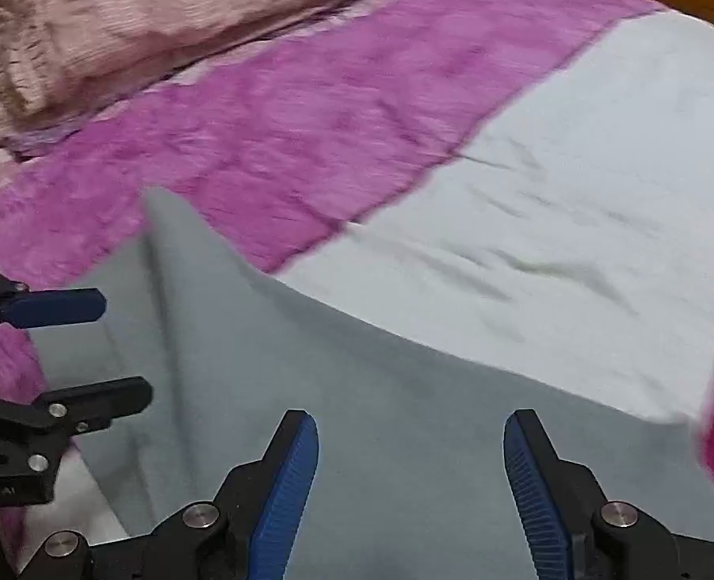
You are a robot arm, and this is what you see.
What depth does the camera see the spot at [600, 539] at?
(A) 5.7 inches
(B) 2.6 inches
(B) 2.6 inches
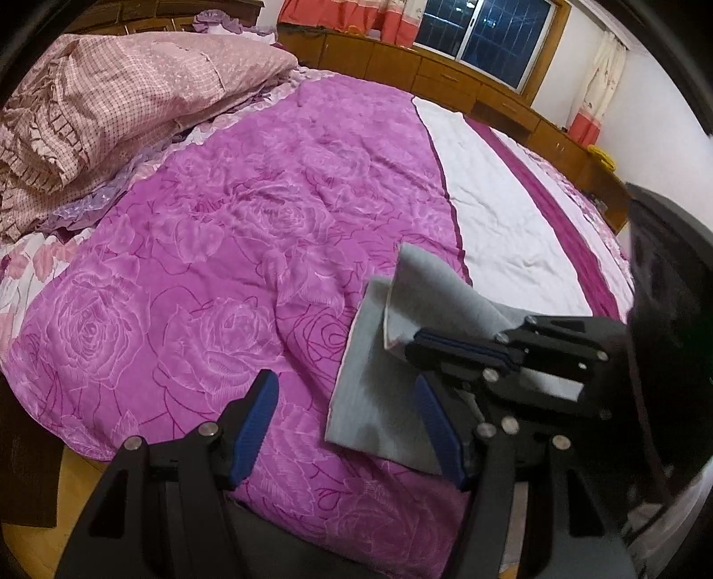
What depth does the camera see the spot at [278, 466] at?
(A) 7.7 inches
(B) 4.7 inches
(B) 4.7 inches
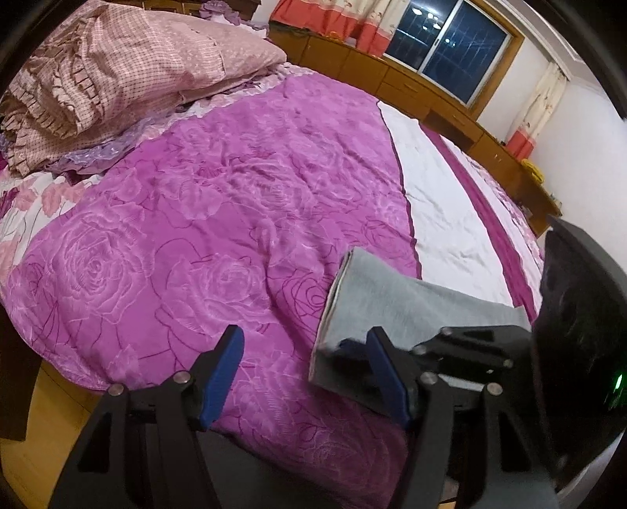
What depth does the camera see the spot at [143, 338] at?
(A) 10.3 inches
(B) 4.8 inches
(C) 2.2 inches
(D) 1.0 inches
(B) 4.8 inches
